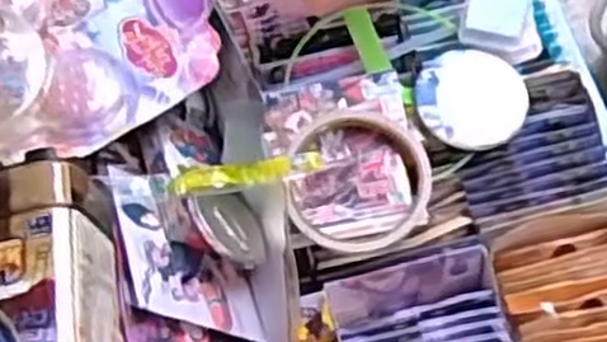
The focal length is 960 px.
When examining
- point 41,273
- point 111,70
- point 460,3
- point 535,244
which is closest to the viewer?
point 41,273

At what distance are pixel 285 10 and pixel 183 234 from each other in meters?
0.202

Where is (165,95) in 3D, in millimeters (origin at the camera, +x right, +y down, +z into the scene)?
(-76, -41, 536)

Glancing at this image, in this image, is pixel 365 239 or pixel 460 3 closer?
pixel 365 239

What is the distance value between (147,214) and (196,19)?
0.116 meters

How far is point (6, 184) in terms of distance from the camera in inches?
17.32

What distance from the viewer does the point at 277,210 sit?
542 mm

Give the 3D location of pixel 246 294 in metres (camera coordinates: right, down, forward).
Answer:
(-0.032, 0.069, 0.537)

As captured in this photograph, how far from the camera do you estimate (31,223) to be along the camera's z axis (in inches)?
16.97

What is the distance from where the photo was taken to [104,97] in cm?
52.5

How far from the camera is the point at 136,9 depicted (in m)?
0.557

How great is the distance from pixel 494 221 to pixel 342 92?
12.7 centimetres

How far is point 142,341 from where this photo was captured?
480mm

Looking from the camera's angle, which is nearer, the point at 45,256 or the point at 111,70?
the point at 45,256

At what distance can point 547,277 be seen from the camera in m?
0.586

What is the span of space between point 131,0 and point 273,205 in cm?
14.4

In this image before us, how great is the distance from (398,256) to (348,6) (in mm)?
181

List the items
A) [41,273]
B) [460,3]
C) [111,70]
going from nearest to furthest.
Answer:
1. [41,273]
2. [111,70]
3. [460,3]

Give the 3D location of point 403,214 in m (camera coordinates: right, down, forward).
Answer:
(0.062, 0.027, 0.588)

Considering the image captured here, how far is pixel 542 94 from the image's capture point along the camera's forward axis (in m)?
0.648

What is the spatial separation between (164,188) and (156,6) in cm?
10.9

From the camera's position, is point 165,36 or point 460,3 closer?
point 165,36

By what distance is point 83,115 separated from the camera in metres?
0.522
